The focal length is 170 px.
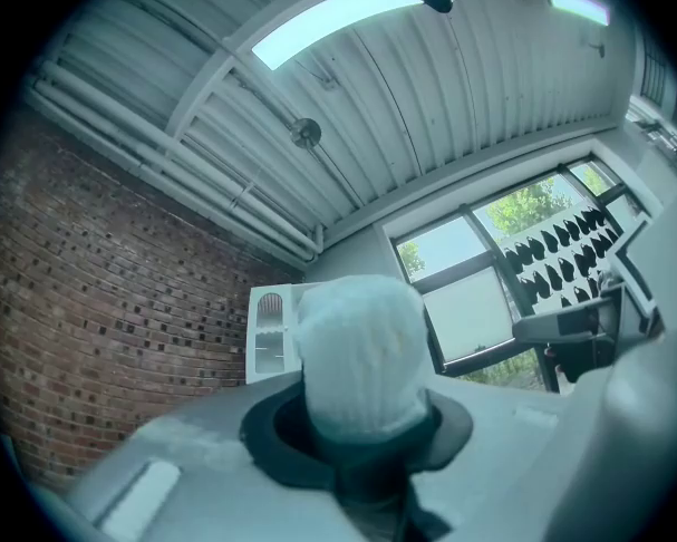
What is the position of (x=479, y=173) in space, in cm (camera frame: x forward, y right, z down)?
(127.2, 141.1, -101.6)

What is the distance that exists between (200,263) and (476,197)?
8.789 ft

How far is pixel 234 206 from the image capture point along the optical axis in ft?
4.012

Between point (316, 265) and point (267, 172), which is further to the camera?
point (316, 265)

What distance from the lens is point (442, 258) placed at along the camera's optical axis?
158.3 cm

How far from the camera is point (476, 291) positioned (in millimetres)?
1327

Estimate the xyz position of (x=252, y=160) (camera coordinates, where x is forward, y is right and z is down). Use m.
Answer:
(1.258, -0.757, -0.975)

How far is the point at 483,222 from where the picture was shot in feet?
4.655

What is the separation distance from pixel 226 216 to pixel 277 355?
1.194m

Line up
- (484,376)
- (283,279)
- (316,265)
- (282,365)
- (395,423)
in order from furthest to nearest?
1. (316,265)
2. (283,279)
3. (484,376)
4. (282,365)
5. (395,423)

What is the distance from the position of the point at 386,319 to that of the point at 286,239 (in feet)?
5.480

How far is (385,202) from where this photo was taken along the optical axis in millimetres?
1688

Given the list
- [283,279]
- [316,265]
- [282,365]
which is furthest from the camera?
[316,265]

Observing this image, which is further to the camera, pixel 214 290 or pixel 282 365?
pixel 214 290

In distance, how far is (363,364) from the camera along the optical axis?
6.6cm

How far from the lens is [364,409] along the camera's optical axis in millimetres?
62

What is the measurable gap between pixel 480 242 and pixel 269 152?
2.166 meters

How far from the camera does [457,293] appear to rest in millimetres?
1429

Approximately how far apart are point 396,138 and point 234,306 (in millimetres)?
1978

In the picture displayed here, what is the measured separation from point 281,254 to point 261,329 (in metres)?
1.021

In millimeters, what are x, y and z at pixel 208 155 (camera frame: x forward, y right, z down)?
(1117, -1144, -1014)

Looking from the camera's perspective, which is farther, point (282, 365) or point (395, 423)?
point (282, 365)

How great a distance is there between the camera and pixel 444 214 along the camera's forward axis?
1.645 m
